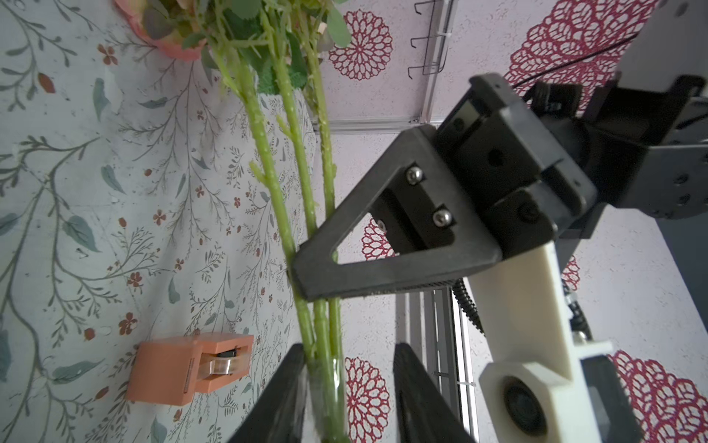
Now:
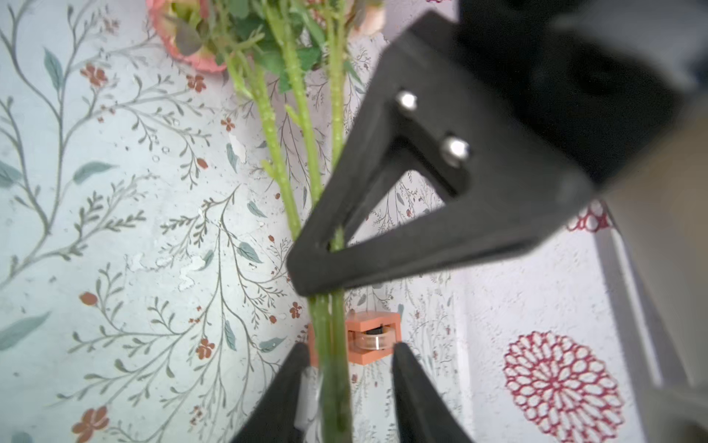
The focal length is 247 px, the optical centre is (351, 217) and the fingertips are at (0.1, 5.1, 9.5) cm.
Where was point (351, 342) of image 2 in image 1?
[201, 366]
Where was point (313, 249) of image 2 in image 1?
[327, 257]
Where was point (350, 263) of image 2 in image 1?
[362, 276]
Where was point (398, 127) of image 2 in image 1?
[394, 185]
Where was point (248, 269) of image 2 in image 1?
[73, 257]
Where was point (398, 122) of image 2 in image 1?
[398, 182]
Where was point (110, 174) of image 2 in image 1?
out of view
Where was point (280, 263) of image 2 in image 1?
[125, 257]
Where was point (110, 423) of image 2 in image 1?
out of view
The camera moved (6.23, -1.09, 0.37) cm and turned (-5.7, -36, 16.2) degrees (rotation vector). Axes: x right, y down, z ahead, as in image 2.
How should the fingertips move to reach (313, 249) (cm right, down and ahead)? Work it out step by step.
Same point in image 1: (327, 257)
Lens distortion: small
With the camera's turn undone = (327, 257) rotated by (5.7, 36, -16.2) degrees = (505, 217)
Shift in x = 505 - 313 = 192 px
Pixels from centre = 505 - 351 = 154 px
Depth = (focal length * move right - pixels from centre * move ahead) / shift = (247 * 6.23 - 154 * 0.37) / 192 = (1538.81 - 56.98) / 192 = 1481.83 / 192 = 7.7 cm
Right of the camera = (x - centre x) * depth / focal length = (313 - 351) * 7.7 / 247 = -1.2 cm
Down from the camera = (y - centre y) * depth / focal length = (249 - 217) * 7.7 / 247 = 1.0 cm
From the fingertips = (right, down, depth) - fingertips = (-1.2, 1.0, 7.7) - (0.1, 5.1, 9.5) = (-1.3, -4.1, -1.8) cm
If I closed now, would that point be between the fingertips? no
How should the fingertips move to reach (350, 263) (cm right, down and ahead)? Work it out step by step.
Same point in image 1: (362, 276)
Lens distortion: small
With the camera's turn undone = (362, 276) rotated by (5.7, 36, -16.2) degrees = (563, 230)
Shift in x = 563 - 350 = 213 px
Pixels from centre = 563 - 351 = 212 px
Depth = (focal length * move right - pixels from centre * move ahead) / shift = (247 * 6.23 - 212 * 0.37) / 213 = (1538.81 - 78.44) / 213 = 1460.37 / 213 = 6.9 cm
Right of the camera = (x - centre x) * depth / focal length = (350 - 351) * 6.9 / 247 = 0.0 cm
Down from the camera = (y - centre y) * depth / focal length = (263 - 217) * 6.9 / 247 = 1.3 cm
From the fingertips = (right, down, depth) - fingertips = (0.0, 1.3, 6.9) - (0.1, 5.1, 9.5) = (-0.1, -3.8, -2.6) cm
If I closed now, would that point be between the fingertips? no
